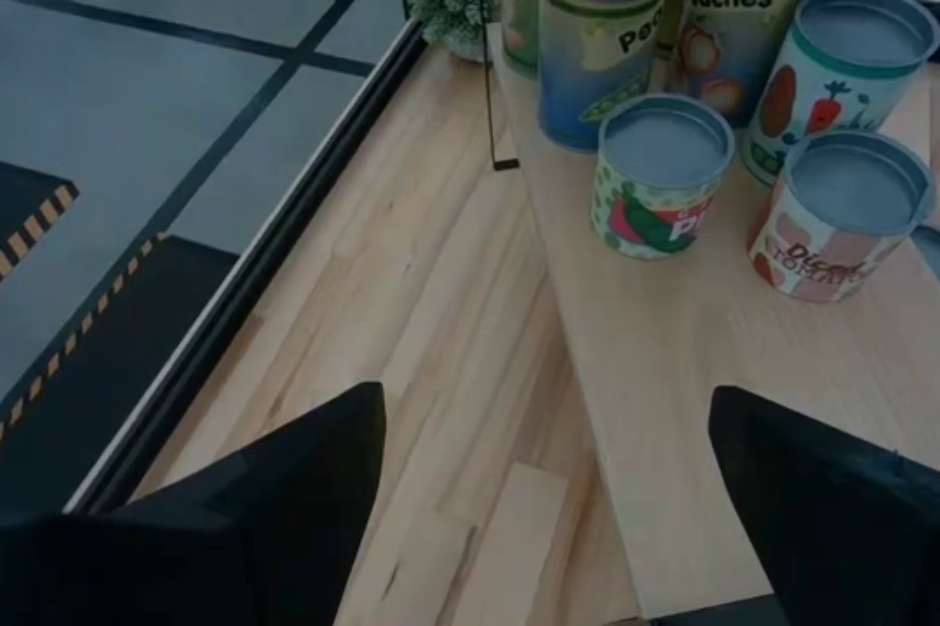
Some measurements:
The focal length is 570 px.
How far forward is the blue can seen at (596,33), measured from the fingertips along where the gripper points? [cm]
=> 20.5 cm more.
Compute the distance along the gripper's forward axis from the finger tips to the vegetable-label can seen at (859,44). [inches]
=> Looks like 7.9 in.
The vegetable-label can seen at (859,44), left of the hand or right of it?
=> Going by the photo, right.
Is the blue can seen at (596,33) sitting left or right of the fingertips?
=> right
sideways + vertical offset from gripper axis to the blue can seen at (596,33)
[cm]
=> Move 3.1 cm to the right and 9.3 cm up.
